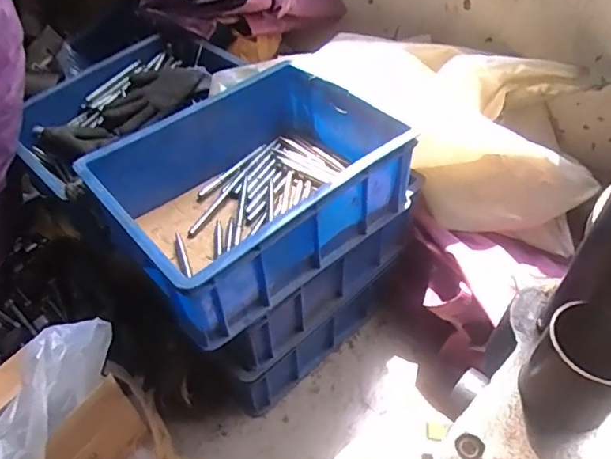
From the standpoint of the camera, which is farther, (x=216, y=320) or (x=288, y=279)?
(x=288, y=279)

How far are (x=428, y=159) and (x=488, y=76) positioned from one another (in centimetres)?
16.7

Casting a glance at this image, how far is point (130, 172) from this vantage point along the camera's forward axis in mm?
721

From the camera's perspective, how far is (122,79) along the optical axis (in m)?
0.949

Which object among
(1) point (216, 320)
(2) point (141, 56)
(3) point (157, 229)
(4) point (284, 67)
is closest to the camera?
(1) point (216, 320)

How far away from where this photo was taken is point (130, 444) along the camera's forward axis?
70.6 centimetres

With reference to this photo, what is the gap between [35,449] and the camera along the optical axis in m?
0.505

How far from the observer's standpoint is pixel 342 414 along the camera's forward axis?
0.873 m

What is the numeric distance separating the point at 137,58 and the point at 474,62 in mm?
607

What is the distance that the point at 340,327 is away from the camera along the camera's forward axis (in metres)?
0.928

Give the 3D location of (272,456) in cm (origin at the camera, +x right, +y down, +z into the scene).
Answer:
(-5.5, 37.4, 83.7)

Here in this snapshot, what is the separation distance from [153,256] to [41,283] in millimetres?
513

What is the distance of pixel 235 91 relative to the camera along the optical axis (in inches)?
32.18

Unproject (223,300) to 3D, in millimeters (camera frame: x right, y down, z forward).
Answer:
(-99, 85, 614)

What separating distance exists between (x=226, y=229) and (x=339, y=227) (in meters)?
0.177

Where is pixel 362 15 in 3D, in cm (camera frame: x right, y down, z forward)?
(12.5, -47.4, 116.4)

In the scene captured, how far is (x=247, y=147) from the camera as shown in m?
0.878

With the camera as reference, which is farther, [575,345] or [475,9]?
[475,9]

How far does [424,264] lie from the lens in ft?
3.319

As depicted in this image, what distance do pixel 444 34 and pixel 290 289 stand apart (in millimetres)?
657

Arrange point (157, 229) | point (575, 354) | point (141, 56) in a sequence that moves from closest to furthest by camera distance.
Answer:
point (575, 354), point (157, 229), point (141, 56)

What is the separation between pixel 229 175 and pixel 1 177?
0.350 m
